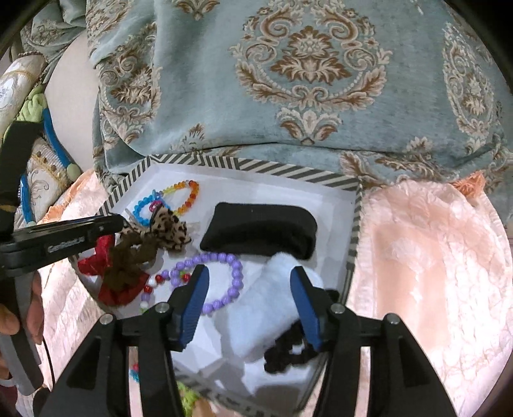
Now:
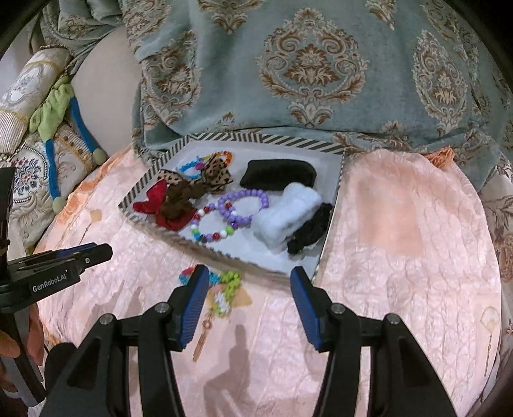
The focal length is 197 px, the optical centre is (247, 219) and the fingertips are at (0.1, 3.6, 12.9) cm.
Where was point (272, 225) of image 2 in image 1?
[243, 338]
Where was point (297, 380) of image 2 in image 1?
out of view
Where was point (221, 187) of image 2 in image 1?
[177, 246]
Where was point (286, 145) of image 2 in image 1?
[273, 174]
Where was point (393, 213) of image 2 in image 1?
[419, 285]
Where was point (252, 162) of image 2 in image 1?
[221, 206]
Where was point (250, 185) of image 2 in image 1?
[215, 248]
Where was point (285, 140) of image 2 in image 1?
[272, 168]
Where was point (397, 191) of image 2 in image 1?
[425, 244]
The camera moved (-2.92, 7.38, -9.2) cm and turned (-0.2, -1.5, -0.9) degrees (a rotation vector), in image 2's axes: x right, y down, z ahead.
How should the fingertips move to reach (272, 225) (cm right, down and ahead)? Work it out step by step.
In image 1: (243, 338)
Lens distortion: too large to triangulate
Estimated depth ≈ 20.3 cm
Right of the camera = (x - centre x) * depth / focal length = (272 - 247) * 20.3 / 197 = 2.6 cm
Down from the camera = (y - centre y) * depth / focal length = (225 - 219) * 20.3 / 197 = 0.6 cm
Offset = (right, down, depth) - fingertips = (2.6, 0.6, 20.3) - (0.1, 3.6, 12.9) = (2.5, -3.0, 7.4) cm
Between the fingers? no
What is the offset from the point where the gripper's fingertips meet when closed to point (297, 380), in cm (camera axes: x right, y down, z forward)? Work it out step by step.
In image 1: out of view, so can't triangulate
Estimated depth ≈ 12.4 cm
Right of the camera ≈ 4.3 cm
Down from the camera ≈ 14.0 cm
Offset = (right, down, depth) - fingertips = (4.3, 14.0, 12.4) - (0.1, 3.6, 12.9) = (4.2, 10.4, -0.5) cm
Between the fingers? no
